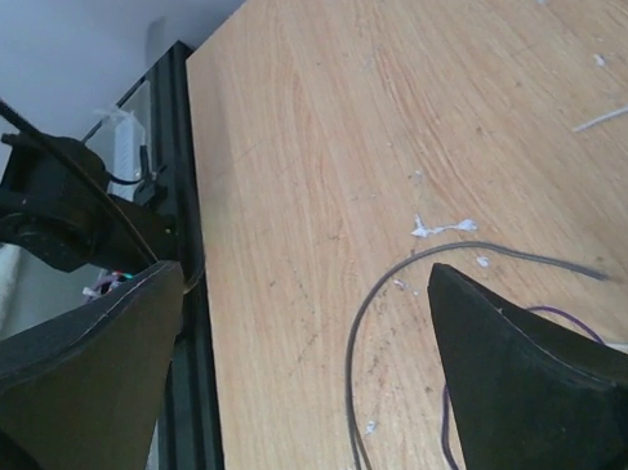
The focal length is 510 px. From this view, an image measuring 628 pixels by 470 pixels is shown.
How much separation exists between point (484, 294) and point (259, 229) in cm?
29.5

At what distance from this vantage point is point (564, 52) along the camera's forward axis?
0.916 feet

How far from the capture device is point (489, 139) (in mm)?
291

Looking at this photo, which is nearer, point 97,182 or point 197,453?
point 197,453

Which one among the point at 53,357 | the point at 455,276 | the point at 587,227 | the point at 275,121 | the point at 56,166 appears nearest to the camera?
the point at 53,357

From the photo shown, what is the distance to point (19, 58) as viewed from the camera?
2.074 feet

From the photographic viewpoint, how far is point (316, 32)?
449mm

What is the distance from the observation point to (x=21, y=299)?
2.168 ft

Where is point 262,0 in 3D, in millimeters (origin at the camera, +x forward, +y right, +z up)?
(540, -56, 256)

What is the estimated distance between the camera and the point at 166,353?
135 mm

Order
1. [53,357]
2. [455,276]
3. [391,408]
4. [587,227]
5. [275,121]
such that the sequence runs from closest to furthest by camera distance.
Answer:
[53,357], [455,276], [587,227], [391,408], [275,121]

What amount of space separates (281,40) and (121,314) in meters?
0.430

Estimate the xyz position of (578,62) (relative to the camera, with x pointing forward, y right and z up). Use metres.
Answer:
(0.271, 0.146, 0.095)

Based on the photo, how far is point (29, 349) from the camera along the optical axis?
83 mm

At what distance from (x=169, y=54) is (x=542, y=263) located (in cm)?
55.5

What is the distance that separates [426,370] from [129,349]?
7.54 inches

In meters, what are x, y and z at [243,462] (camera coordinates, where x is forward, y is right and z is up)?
(0.325, -0.045, -0.144)

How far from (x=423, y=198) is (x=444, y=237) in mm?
31

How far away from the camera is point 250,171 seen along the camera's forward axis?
434mm

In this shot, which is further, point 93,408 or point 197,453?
point 197,453

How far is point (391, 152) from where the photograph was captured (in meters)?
0.337

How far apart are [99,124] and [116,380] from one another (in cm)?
70.0

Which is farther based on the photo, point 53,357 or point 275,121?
point 275,121
